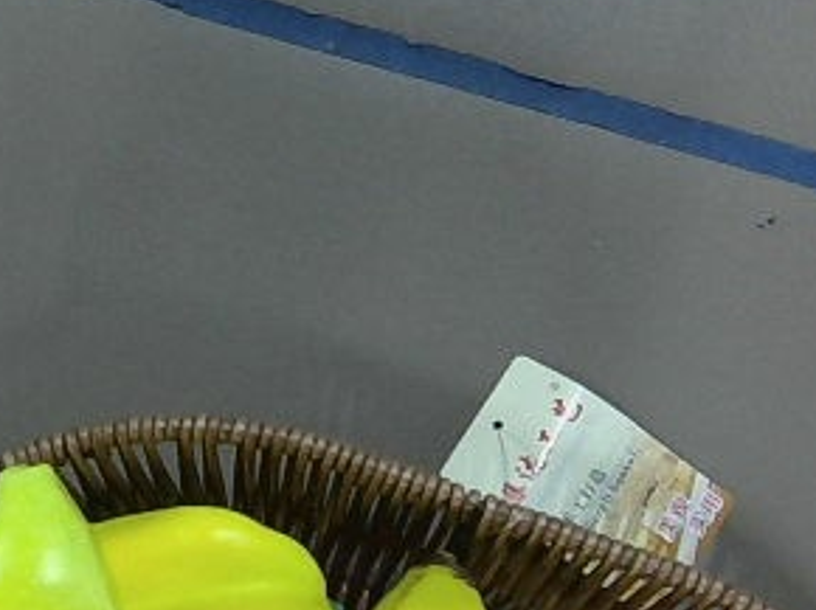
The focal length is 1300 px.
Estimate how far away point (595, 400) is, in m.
0.35
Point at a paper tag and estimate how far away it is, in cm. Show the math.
Location: (550, 445)
Opposite edges: (479, 413), (718, 533)
Span in the image = sqrt((718 - 479)**2 + (533 - 413)**2) = 267 px
Real span ~ 7.3 cm
Depth = focal length * real span / span in the image = 1300 * 7.3 / 267 = 35.5 cm
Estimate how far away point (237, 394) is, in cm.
36.2
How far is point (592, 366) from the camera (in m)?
0.36
